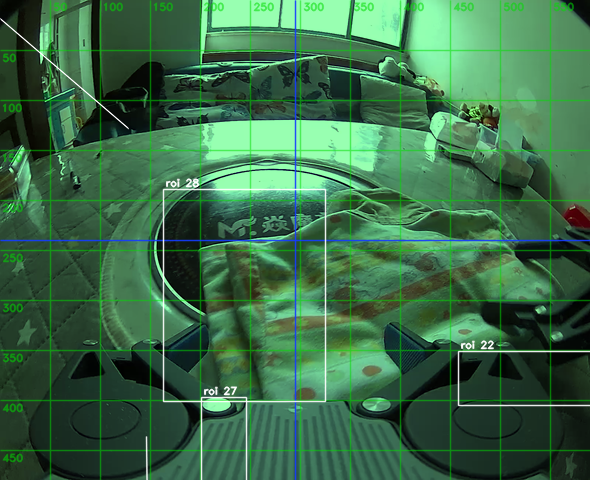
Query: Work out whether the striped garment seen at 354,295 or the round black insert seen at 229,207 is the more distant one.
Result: round black insert
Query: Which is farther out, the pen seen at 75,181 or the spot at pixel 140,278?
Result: pen seen at 75,181
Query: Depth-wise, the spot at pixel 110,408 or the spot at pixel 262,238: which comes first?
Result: spot at pixel 110,408
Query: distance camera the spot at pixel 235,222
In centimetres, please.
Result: 24.5
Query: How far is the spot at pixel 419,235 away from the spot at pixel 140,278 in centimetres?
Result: 23.0
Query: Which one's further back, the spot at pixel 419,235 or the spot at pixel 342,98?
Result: spot at pixel 342,98
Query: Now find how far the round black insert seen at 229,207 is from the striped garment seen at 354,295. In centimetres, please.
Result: 15.7
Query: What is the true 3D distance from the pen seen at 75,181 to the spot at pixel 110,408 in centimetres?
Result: 36.7
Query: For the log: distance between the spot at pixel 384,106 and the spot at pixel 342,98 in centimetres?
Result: 32.2
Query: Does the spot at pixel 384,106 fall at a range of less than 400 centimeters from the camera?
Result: Yes
